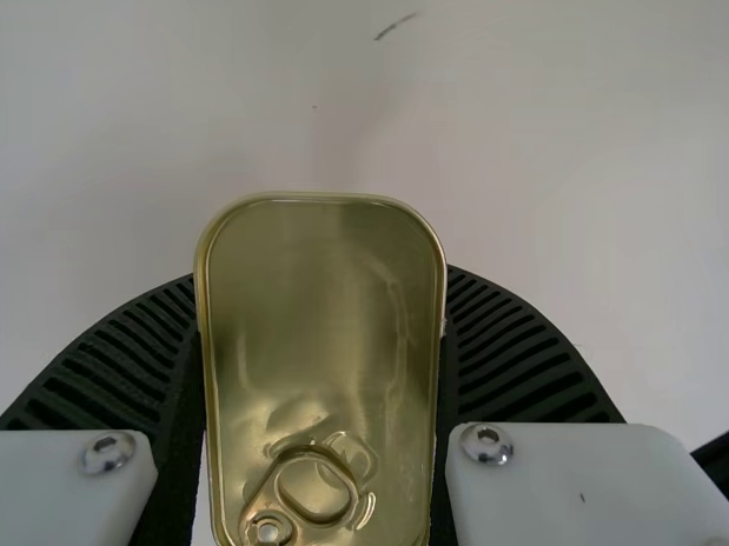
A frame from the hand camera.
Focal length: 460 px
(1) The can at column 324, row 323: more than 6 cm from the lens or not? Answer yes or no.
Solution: Yes
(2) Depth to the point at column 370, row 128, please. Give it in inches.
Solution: Somewhere near 9.3 in.
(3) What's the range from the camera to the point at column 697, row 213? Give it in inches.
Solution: Roughly 9.5 in from the viewpoint.
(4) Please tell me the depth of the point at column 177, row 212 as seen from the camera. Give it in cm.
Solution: Looks like 25.2 cm.
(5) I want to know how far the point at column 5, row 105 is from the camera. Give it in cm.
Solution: Looks like 23.9 cm.
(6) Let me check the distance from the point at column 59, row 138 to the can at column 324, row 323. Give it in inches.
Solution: That's roughly 8.8 in.
